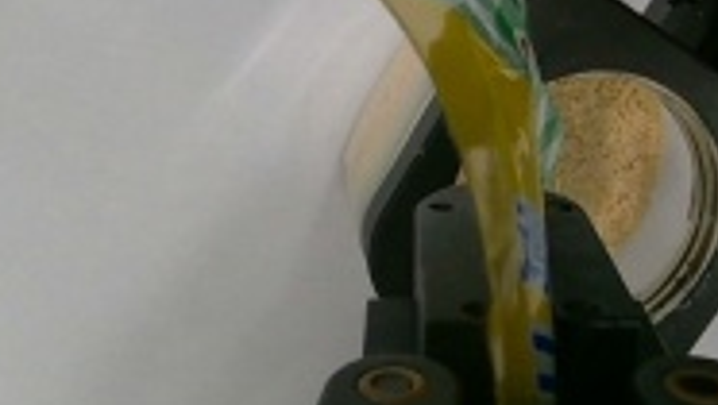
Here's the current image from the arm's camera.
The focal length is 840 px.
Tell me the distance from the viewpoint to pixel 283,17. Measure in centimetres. Looks like 23 cm.
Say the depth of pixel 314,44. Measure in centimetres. Depth: 23 cm.
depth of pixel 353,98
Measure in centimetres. I'd say 24 cm.
